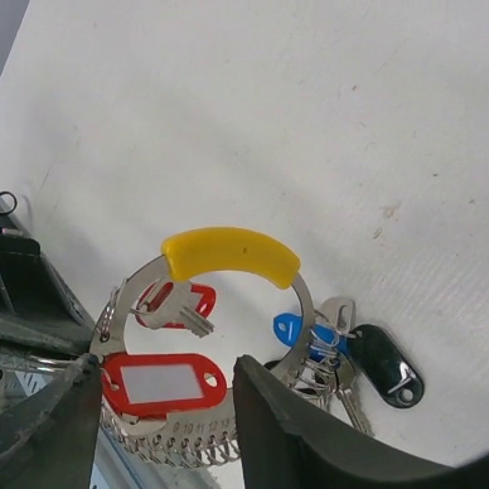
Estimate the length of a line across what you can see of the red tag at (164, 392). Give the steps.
Actual size ≈ 2.3 cm
Endpoints: (164, 354), (164, 416)
Size in the image = 416 - 354 = 62 px
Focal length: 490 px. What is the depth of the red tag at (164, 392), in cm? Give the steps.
Distance = focal length × actual size / size in the image = 490 × 2.3 / 62 = 18.2 cm
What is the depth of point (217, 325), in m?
0.345
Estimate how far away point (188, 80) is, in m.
0.390
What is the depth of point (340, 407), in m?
0.275
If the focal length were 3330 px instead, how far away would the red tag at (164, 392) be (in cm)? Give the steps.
Distance = focal length × actual size / size in the image = 3330 × 2.3 / 62 = 123.5 cm
